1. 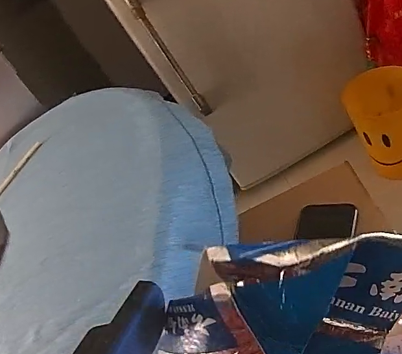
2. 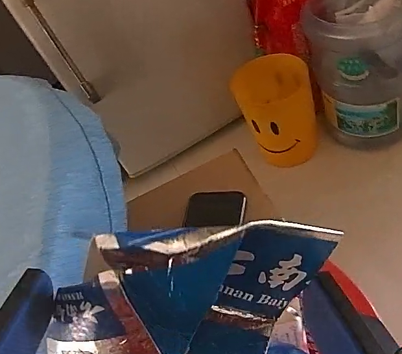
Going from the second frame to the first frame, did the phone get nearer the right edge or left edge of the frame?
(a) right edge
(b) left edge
(a) right edge
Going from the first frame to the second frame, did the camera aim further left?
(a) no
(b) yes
(a) no
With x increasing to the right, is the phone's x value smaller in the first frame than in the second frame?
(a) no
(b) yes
(a) no
